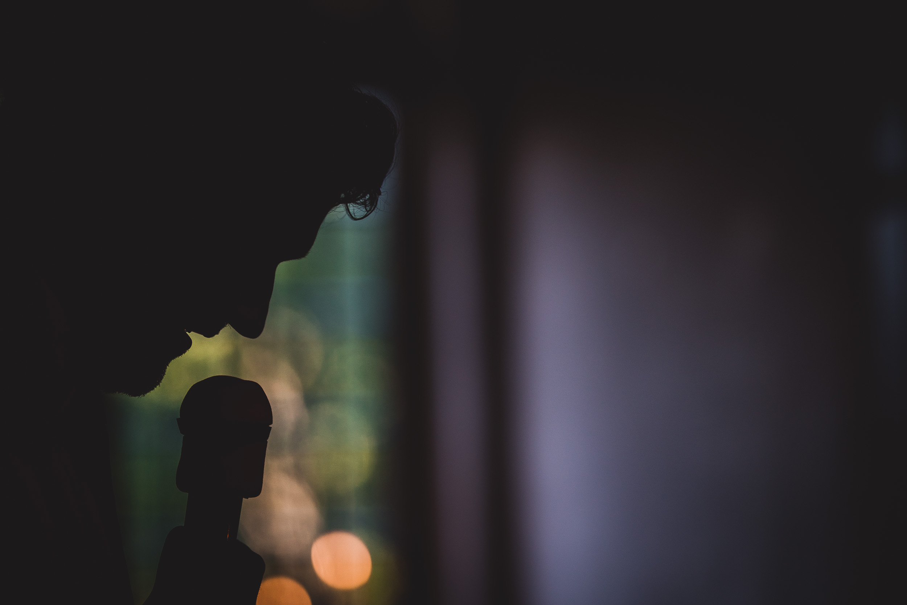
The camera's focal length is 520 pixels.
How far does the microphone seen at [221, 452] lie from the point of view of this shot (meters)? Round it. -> roughly 0.31m
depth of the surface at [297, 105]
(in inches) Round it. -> roughly 13in
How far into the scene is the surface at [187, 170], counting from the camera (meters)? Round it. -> roughly 0.30m
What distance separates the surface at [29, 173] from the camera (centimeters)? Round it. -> roughly 28cm
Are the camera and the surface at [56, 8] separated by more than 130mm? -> yep
